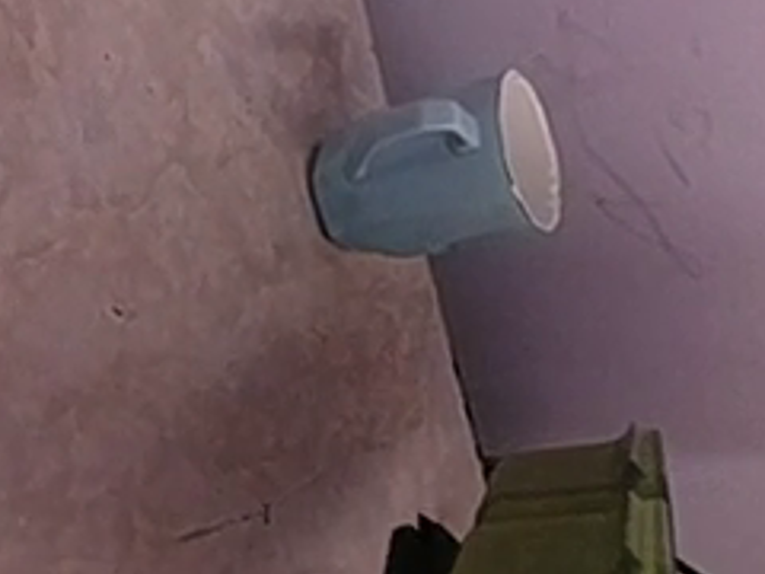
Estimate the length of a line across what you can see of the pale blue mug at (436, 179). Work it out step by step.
Actual size: about 7.6 cm
Opposite edges: (411, 102), (457, 244)
Size in the image = sqrt((457 - 411)^2 + (244 - 102)^2) = 149 px
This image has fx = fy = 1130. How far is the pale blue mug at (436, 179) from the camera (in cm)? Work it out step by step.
Distance = focal length * actual size / size in the image = 1130 * 7.6 / 149 = 57.6 cm
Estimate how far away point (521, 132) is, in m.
0.558
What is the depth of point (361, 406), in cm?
57.1
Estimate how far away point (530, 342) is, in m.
0.771
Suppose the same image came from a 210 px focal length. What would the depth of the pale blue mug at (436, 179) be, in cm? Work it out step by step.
Distance = focal length * actual size / size in the image = 210 * 7.6 / 149 = 10.7 cm
